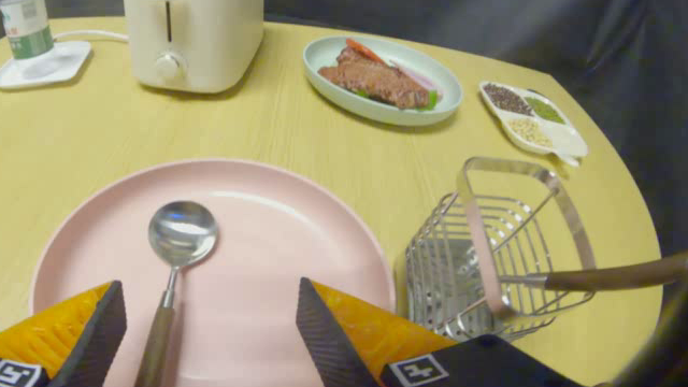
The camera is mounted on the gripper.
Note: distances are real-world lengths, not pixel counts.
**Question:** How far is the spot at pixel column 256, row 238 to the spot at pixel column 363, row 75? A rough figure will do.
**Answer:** 24 cm

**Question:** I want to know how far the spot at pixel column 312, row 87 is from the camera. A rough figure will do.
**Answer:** 40 cm

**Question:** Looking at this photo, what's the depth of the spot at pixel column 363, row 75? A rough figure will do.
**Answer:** 37 cm

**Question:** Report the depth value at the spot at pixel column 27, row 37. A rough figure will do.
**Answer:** 26 cm

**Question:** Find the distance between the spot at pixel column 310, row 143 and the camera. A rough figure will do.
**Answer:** 33 cm

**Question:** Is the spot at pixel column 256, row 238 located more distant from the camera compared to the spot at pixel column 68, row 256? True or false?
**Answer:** true

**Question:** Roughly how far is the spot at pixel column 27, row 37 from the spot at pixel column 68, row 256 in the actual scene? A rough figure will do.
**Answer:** 36 cm

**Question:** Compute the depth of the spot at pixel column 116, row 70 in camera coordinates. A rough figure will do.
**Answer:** 35 cm

